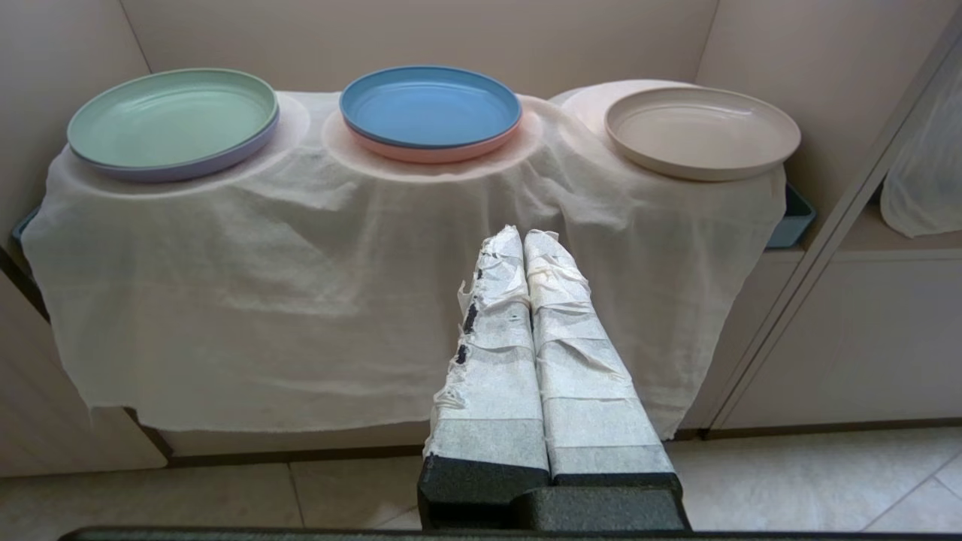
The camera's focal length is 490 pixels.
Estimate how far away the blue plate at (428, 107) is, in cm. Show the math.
Physical size ≈ 19.8 cm
Opposite edges: (340, 107), (520, 107)
Apparent size = 520 - 340 = 180 px
Distance = focal length × physical size / apparent size = 490 × 19.8 / 180 = 53.9 cm
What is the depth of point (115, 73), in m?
0.615
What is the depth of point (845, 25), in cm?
46.8
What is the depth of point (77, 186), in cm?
45.0
